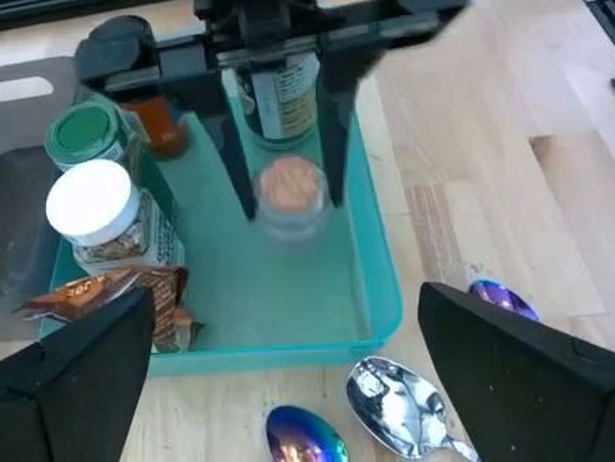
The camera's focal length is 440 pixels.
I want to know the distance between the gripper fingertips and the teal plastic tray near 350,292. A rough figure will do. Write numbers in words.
One hundred eighty-one millimetres
